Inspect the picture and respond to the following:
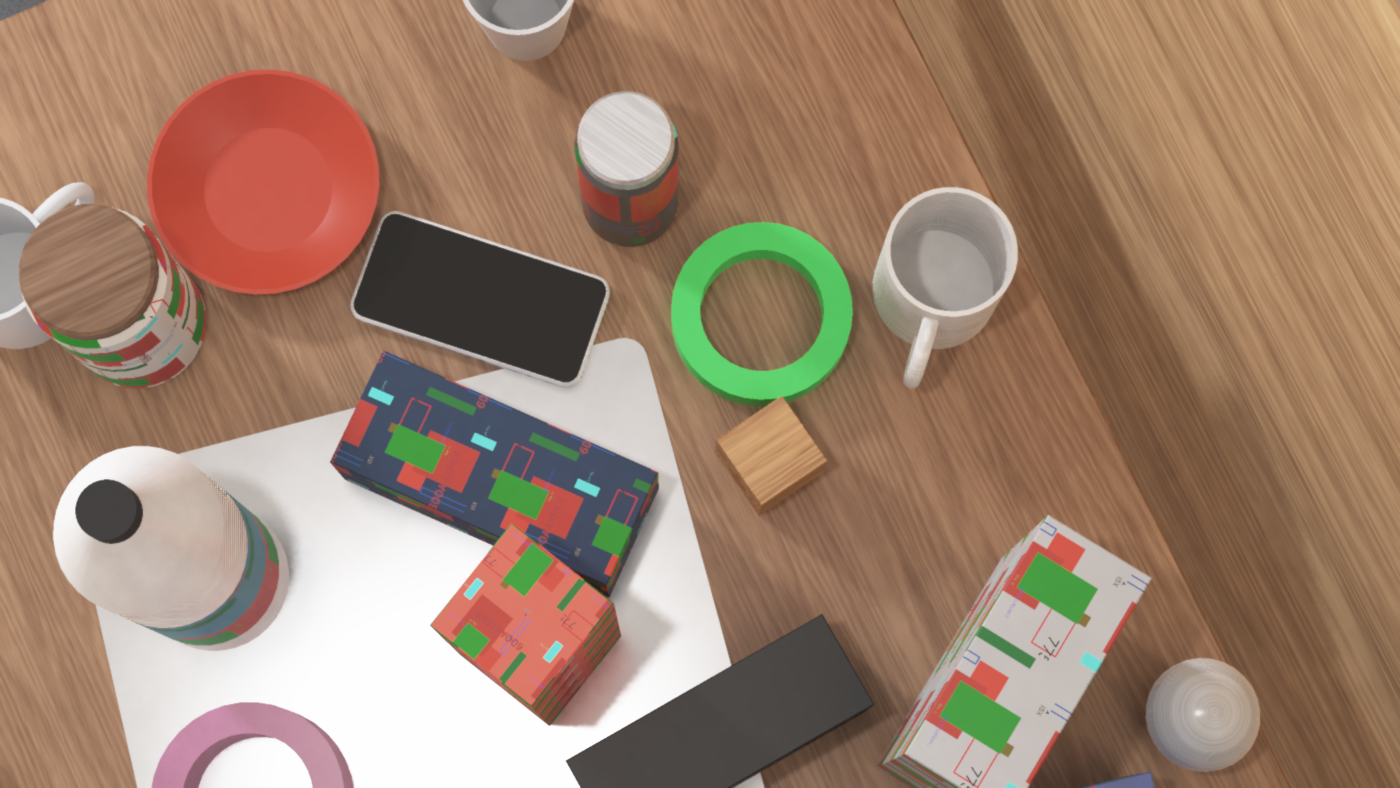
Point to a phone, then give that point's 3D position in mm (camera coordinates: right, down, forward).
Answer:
[480, 299], at (-135, -58, 1588)

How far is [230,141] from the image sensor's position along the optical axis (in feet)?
5.281

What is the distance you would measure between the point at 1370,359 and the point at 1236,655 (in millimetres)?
584

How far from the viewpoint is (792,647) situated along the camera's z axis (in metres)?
1.486

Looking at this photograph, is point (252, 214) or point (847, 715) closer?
point (847, 715)

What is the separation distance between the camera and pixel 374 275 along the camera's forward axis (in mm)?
1590

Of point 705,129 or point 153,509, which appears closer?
point 153,509

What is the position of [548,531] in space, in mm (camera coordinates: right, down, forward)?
(-88, 80, 1500)

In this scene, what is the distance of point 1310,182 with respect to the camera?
1299mm

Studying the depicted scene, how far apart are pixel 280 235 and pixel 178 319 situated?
0.113 m

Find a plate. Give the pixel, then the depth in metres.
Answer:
(263, 181), 1.605 metres

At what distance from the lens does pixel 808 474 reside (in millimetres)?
1537

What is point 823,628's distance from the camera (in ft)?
4.881

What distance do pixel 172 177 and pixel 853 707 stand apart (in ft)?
1.747

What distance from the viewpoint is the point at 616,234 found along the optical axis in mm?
1571

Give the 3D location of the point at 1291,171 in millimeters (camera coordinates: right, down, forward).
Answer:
(303, -114, 1318)

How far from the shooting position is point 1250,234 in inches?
56.08

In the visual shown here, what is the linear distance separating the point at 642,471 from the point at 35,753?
0.405 metres

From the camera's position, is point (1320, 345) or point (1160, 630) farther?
point (1160, 630)
